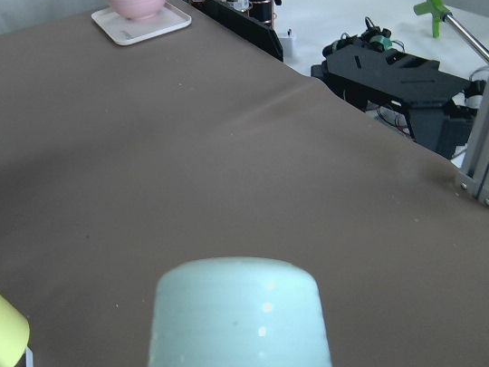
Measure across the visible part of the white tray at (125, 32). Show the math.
Physical size ≈ 25.7 cm
Edge pixels: (100, 27), (190, 20)
Size in pixels = √((190 - 100)² + (27 - 20)²) = 90 px
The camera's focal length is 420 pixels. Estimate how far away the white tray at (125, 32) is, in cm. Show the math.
Distance from the camera = focal length · physical size / size in pixels = 420 · 25.7 / 90 = 119.9 cm
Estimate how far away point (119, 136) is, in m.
0.751
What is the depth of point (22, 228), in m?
0.596
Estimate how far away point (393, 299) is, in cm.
43.3
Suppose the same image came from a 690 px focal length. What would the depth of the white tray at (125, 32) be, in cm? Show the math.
Distance from the camera = focal length · physical size / size in pixels = 690 · 25.7 / 90 = 197.0 cm
